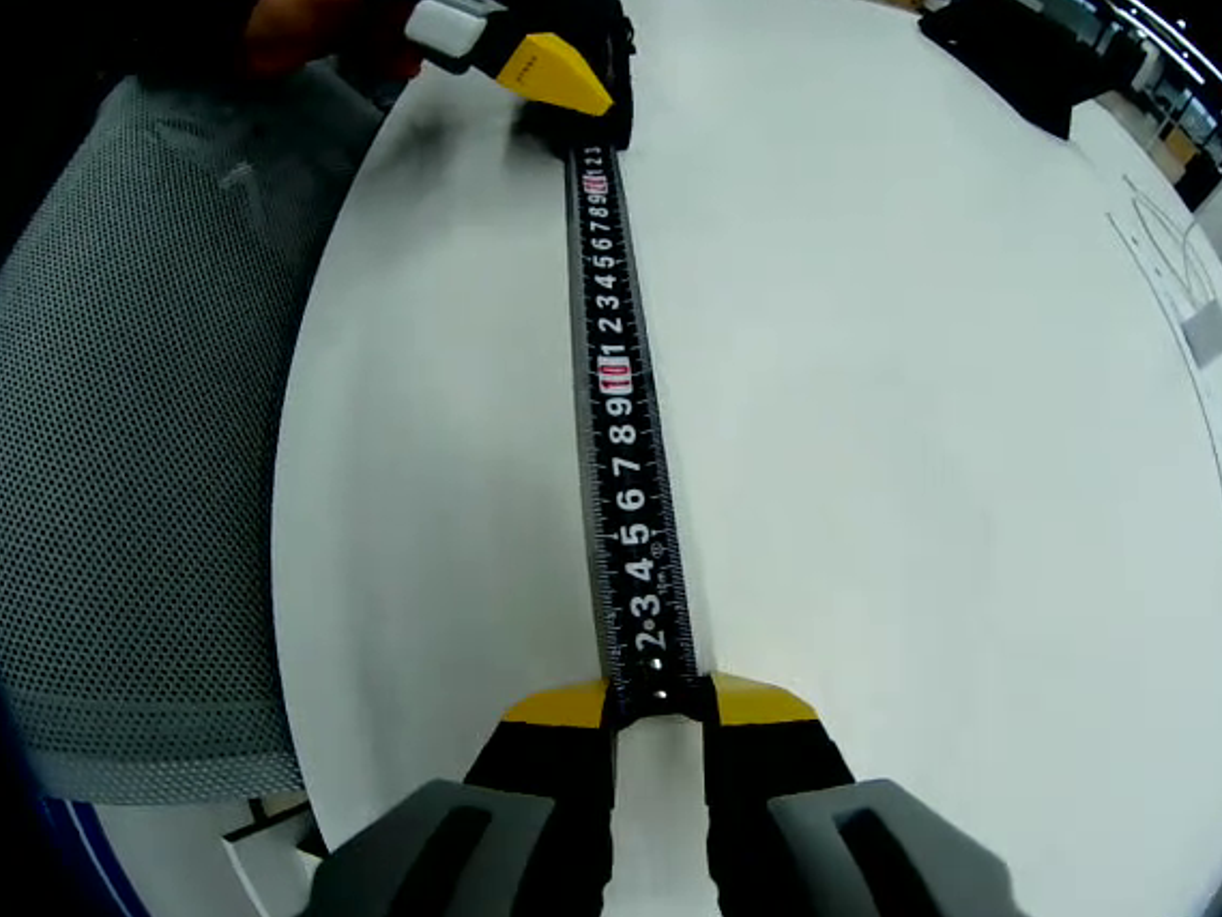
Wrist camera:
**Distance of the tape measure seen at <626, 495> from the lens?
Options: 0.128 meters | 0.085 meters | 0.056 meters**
0.128 meters

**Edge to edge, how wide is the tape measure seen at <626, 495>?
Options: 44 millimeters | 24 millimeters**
24 millimeters

